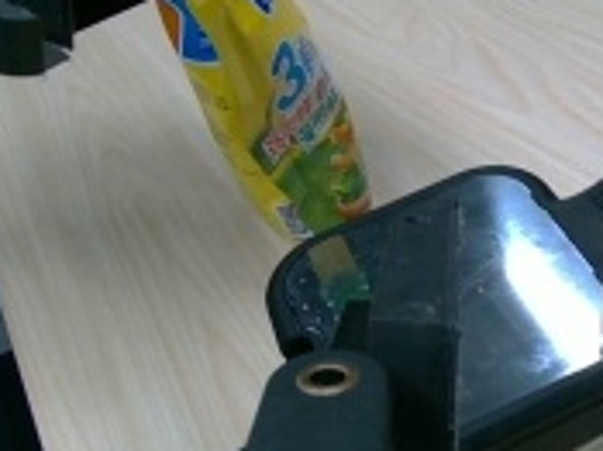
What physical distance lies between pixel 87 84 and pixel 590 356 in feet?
1.314

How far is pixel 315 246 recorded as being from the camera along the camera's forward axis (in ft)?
0.632

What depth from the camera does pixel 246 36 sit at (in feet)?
0.736

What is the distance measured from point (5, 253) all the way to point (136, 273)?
0.253 feet

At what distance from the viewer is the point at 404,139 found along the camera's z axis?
1.149 feet

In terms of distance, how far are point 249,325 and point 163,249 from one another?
6.9 cm

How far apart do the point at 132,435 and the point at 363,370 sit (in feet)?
0.743

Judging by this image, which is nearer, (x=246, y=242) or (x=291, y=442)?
(x=291, y=442)

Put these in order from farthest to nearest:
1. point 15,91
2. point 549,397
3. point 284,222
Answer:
1. point 15,91
2. point 284,222
3. point 549,397

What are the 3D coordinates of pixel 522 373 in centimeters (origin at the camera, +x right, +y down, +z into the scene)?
(4.4, 3.0, 14.5)

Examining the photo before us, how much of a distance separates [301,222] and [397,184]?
7.4 cm

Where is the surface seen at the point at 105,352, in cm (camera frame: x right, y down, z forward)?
(-7.3, 4.9, 31.5)

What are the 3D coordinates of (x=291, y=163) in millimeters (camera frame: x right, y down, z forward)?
(-2, -21, 259)

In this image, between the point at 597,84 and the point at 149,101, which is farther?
the point at 149,101

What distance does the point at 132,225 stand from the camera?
0.369 meters

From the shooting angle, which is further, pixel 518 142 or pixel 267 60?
pixel 518 142

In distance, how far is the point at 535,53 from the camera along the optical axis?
367 millimetres

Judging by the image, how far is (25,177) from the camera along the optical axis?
42.7 cm

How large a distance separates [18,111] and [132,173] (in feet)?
0.401

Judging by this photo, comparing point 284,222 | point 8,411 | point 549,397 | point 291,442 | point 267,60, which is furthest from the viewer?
point 8,411

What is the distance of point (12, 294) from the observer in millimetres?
360

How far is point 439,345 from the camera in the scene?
0.074 metres

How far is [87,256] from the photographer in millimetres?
362
